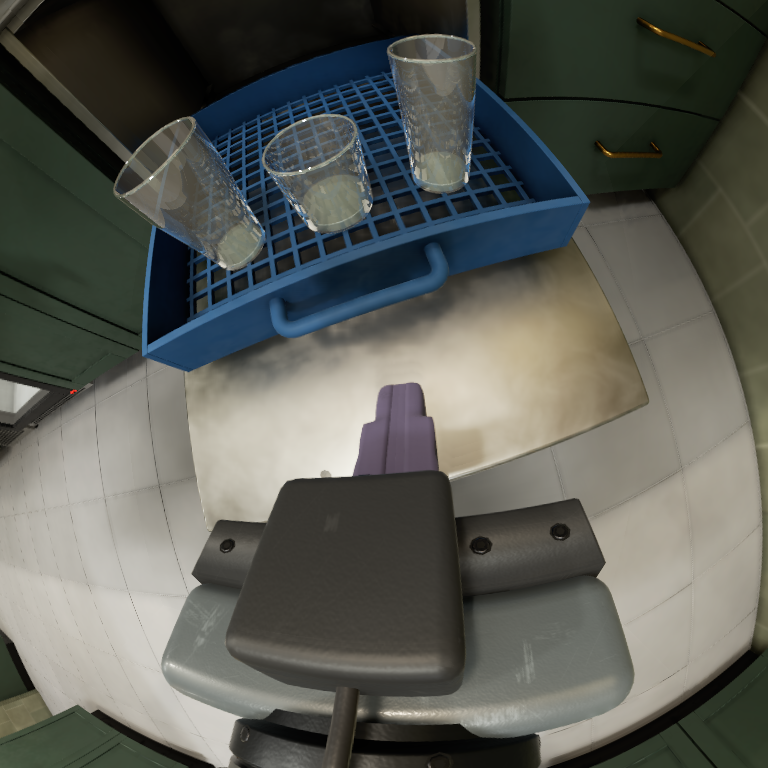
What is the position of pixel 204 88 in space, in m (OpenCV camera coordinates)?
(-0.419, -0.690, 0.456)

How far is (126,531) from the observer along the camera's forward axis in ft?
2.22

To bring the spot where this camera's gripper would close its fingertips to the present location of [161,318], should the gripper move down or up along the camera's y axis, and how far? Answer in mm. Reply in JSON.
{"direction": "up", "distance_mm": 74}

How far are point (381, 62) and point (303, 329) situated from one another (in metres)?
0.47

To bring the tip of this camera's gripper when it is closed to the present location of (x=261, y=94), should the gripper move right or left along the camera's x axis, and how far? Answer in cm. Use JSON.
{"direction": "left", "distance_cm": 19.4}

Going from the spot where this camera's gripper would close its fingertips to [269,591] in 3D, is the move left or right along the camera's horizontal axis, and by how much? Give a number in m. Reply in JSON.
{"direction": "left", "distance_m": 0.025}

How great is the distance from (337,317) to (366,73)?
0.45 meters

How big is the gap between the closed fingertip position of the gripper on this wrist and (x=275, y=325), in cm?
12.0

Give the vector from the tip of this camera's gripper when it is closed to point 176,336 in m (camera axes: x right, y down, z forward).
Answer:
(-0.176, -0.050, 0.067)

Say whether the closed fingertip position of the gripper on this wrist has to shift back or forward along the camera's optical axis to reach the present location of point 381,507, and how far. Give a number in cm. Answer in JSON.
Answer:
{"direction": "back", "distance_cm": 10.9}

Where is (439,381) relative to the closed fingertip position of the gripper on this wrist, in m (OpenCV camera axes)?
(0.038, -0.014, 0.121)

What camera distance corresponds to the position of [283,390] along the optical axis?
0.30 metres

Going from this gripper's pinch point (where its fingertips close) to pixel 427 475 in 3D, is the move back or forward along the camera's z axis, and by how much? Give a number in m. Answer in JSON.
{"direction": "back", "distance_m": 0.104}

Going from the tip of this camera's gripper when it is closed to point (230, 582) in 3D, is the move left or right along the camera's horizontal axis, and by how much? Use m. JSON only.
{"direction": "left", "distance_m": 0.045}

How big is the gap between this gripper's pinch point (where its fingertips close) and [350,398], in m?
0.14

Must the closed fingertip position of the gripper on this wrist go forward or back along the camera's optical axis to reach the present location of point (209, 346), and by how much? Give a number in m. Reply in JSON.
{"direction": "forward", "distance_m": 0.101}

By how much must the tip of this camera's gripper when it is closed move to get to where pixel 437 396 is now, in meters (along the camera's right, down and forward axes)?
(0.036, -0.001, 0.119)

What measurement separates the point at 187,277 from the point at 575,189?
0.39 m

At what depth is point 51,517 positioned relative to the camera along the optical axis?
2.485 feet

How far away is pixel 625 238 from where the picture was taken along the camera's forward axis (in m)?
0.60
